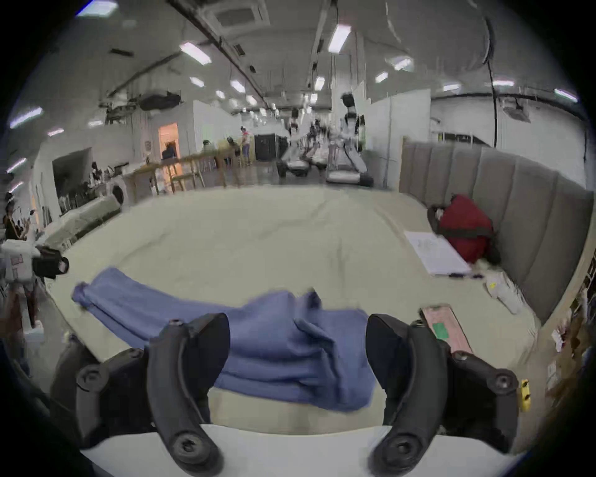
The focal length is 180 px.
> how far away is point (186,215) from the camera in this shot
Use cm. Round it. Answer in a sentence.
Point (186,215) sits 69 centimetres from the camera.
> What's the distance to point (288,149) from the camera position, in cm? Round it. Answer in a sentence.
In camera coordinates, point (288,149) has a depth of 361 centimetres.
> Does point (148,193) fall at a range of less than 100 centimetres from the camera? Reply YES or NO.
NO
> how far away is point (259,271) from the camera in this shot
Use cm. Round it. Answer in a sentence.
The distance from the camera to point (259,271) is 37 centimetres.
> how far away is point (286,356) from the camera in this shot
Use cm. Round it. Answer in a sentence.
The distance between the lens and point (286,356) is 19 centimetres.
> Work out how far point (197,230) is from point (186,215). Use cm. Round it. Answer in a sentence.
Point (186,215) lies at a distance from point (197,230) of about 22 centimetres.
